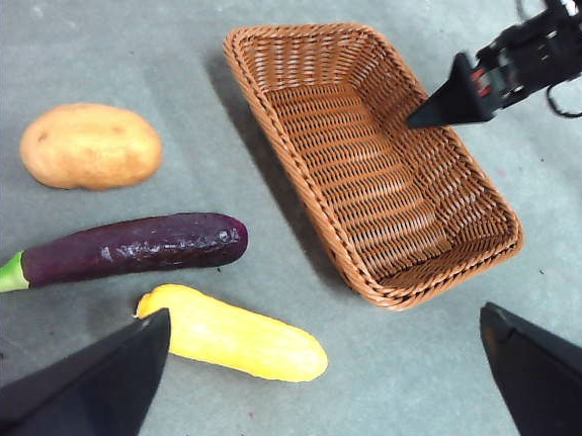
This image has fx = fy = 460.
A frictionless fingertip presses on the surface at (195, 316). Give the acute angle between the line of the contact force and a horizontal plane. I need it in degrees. 89 degrees
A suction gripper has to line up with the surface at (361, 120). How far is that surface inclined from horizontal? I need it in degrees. 1 degree
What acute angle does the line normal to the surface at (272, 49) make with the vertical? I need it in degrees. 75 degrees
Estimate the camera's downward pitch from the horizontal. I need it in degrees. 53 degrees
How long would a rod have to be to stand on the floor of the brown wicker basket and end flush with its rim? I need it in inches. 2 inches
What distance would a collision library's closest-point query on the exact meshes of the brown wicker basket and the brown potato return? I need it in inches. 3 inches
